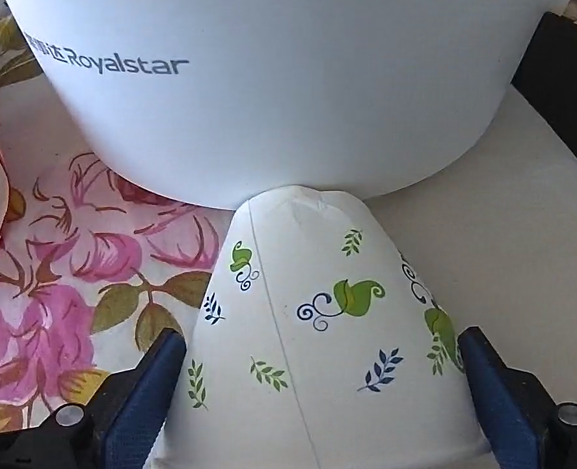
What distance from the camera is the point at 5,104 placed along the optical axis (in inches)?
8.21

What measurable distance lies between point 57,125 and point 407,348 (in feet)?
0.680

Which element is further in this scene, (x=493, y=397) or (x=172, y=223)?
(x=172, y=223)

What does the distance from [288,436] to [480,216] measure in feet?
0.386

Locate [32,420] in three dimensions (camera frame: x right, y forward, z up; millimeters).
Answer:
(-100, 119, -71)

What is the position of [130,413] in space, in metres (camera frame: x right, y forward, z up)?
(-0.036, 0.078, -0.040)

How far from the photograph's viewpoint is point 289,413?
85 mm

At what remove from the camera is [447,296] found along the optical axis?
0.450 feet

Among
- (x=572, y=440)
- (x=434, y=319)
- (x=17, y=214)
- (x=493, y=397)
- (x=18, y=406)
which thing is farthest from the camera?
(x=17, y=214)

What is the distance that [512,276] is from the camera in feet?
0.453

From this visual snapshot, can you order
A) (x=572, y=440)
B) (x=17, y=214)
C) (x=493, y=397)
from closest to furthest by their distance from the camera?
(x=572, y=440), (x=493, y=397), (x=17, y=214)

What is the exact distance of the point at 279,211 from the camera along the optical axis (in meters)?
0.117

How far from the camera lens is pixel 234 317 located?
0.102 metres

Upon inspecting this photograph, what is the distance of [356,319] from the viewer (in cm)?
9.6

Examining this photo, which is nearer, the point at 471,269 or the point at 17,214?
the point at 471,269

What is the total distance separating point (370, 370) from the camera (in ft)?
0.290

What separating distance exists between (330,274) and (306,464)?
48 mm

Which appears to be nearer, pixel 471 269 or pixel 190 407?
pixel 190 407

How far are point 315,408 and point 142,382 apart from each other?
41 mm

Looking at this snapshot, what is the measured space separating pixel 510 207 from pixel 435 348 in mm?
92

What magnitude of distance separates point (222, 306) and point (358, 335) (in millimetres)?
38

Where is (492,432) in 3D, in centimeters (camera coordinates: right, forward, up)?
(4.7, 7.7, -4.7)

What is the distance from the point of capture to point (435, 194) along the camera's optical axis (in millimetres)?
157
